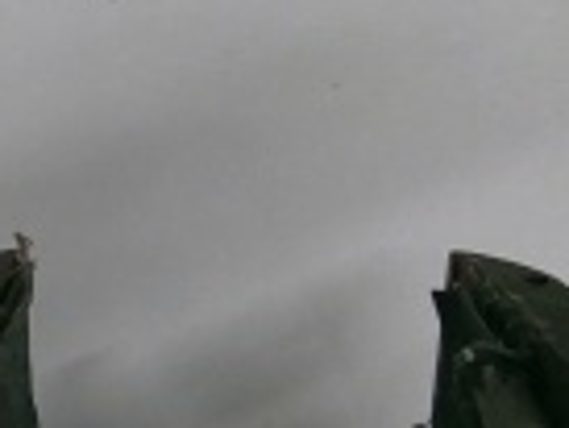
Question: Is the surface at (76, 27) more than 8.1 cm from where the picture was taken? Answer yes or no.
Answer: yes

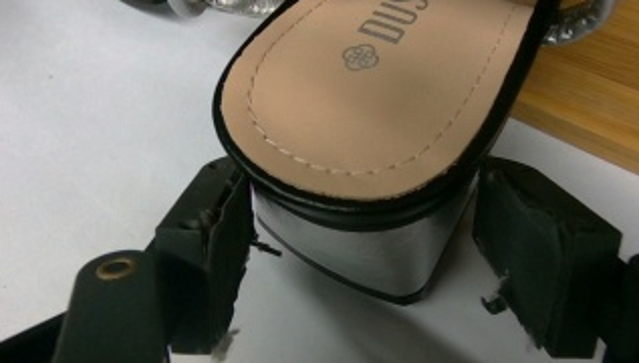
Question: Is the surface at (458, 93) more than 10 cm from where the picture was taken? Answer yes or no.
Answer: no

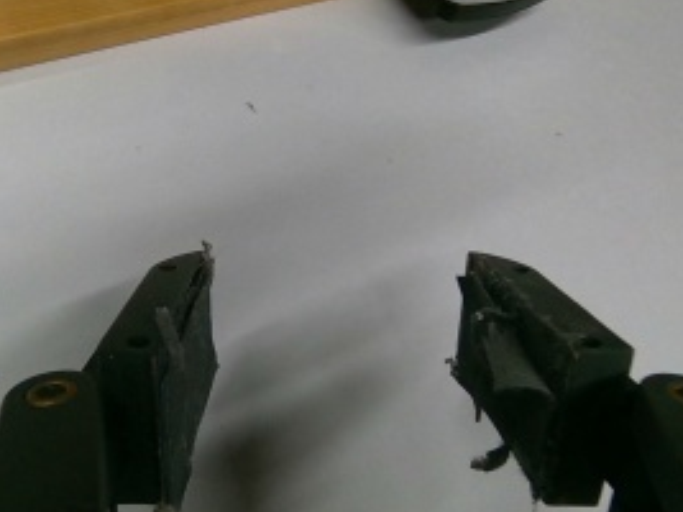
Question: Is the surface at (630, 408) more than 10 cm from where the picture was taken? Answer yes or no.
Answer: no

